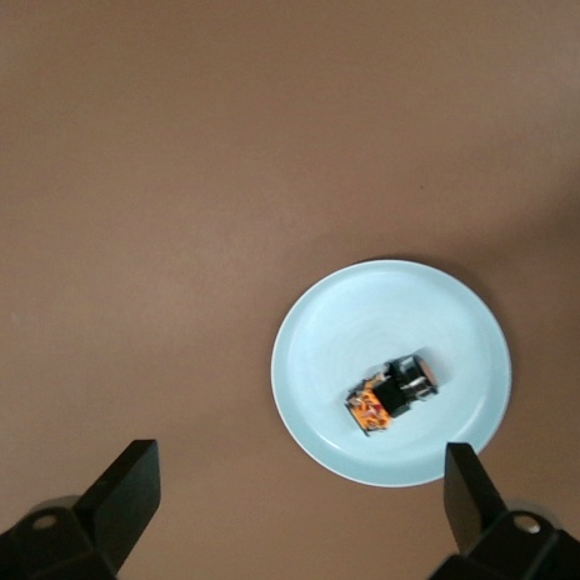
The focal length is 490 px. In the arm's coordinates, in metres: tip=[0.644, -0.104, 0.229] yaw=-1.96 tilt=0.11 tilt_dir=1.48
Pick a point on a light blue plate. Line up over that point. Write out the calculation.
Light blue plate: pixel (374, 311)
Where the gripper would land: (351, 328)
Gap right in the picture: about 0.018 m
Gap up in the picture: about 0.013 m
Picture right, in the arm's axes = (cos(yaw), sin(yaw)) = (cos(-1.96), sin(-1.96)) = (-0.379, -0.925)
Picture up, in the arm's axes = (-sin(yaw), cos(yaw)) = (0.925, -0.379)
Move = gap right * picture right + gap up * picture up = 0.018 * (-0.379, -0.925) + 0.013 * (0.925, -0.379) = (0.005, -0.022) m
New position = tip + move = (0.644, -0.104) + (0.005, -0.022) = (0.649, -0.126) m
Distance to move = sqrt(0.005^2 + (-0.022)^2) = 0.023 m
Lined up to begin with (within 0.02 m)? 0.023 >= 0.02, so no
